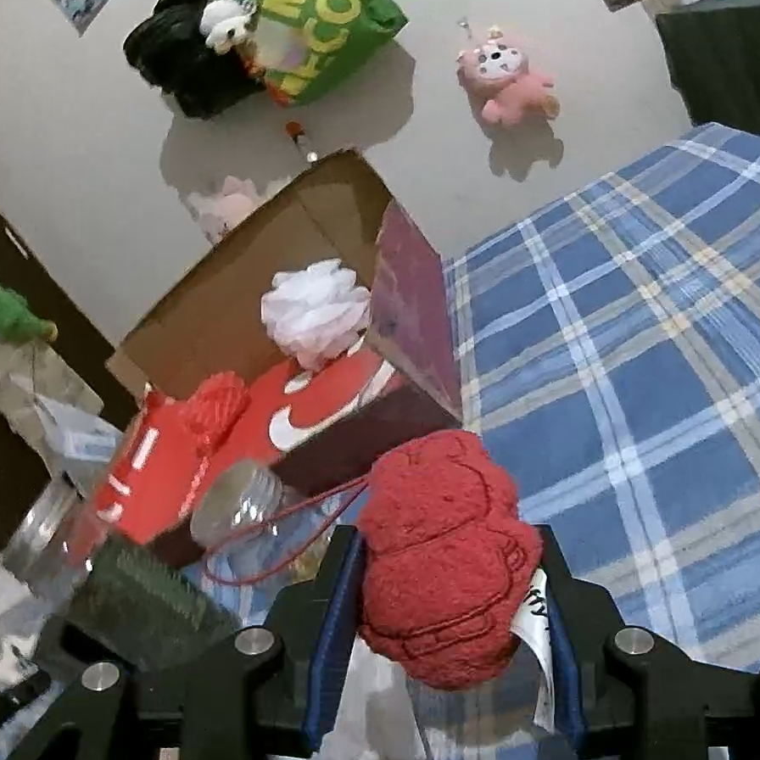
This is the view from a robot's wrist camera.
Suppose the red pom-pom @ (216,401) slid a tiny bit right within the picture. Would its on-screen distance from the red plush toy grow? -> No
Taking x to grow rightward, would the offset dx = x_object - x_centre for the red pom-pom @ (216,401) be positive or negative? -> Negative
From this camera angle, which side of the red plush toy should you search to find the white pom-pom @ (314,312): right or left? -> Left
Reading the image from its top edge downward, does the red plush toy come after the red pom-pom @ (216,401)? -> Yes
Suppose the picture is drawn on a screen starting at its top row. Which shows up first, the white pom-pom @ (314,312) or the red plush toy? -> The white pom-pom
